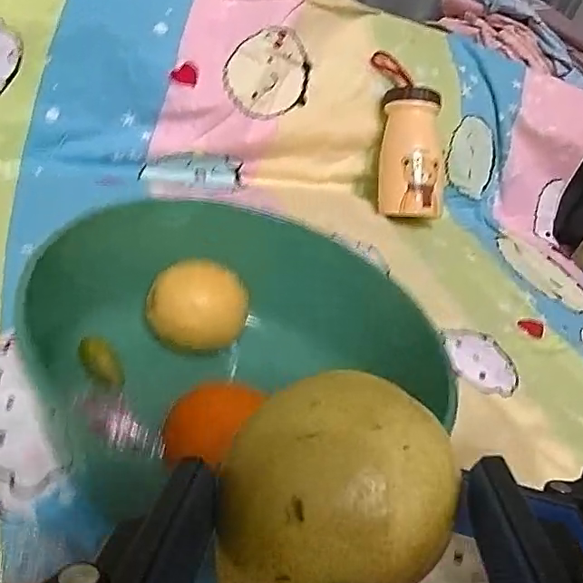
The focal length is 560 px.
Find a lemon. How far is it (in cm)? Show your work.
Pixel: (194, 299)
Opposite edges: (148, 296), (246, 315)
Span in pixels = sqrt((246 - 148)**2 + (315 - 296)**2) = 100 px
True span ~ 5.8 cm
Distance from the camera = focal length * true span / span in pixels = 560 * 5.8 / 100 = 32.5 cm
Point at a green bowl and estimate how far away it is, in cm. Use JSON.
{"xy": [325, 307], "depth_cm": 34.2}
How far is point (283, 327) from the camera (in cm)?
35.1
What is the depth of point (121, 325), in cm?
30.1
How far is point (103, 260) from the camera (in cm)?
27.7
